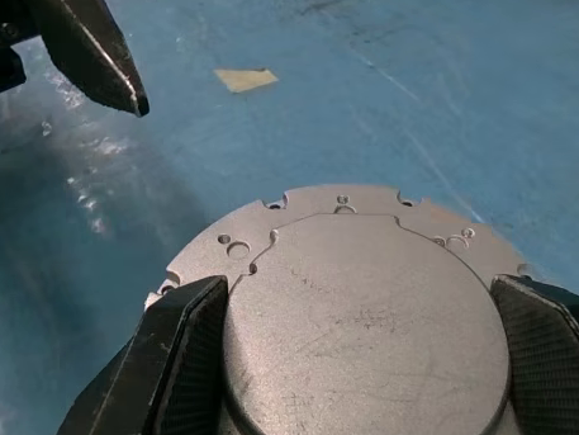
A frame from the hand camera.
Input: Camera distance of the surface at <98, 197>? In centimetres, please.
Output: 20.7
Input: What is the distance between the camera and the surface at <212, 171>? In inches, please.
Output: 8.4
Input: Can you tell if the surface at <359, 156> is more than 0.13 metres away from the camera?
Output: Yep
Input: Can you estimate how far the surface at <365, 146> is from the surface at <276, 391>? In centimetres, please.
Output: 15.2
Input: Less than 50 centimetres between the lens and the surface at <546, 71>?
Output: Yep
